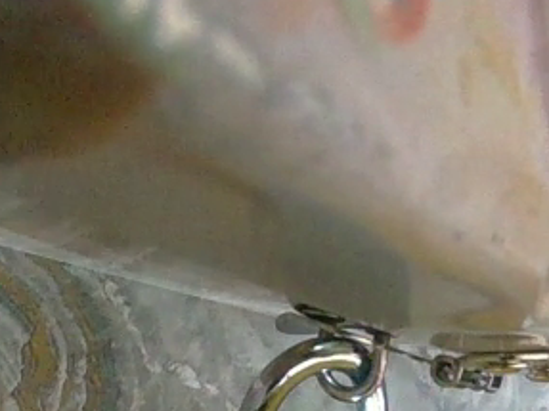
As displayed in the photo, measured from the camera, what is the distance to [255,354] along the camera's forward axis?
0.169 m

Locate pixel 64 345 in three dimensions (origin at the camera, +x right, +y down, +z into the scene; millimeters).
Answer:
(-34, 23, 126)

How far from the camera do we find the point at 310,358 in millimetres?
89

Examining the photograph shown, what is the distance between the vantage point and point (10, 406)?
0.117m

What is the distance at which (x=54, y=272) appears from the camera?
0.404 ft

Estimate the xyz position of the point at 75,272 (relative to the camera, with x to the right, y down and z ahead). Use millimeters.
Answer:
(-33, 11, 127)

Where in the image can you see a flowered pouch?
(492, 37)

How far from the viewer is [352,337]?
0.090 m

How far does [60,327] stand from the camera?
125 mm

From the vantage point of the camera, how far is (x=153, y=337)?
5.60 inches

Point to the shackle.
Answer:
(280, 390)

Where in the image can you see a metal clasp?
[502, 360]

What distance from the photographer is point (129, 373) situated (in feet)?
0.451
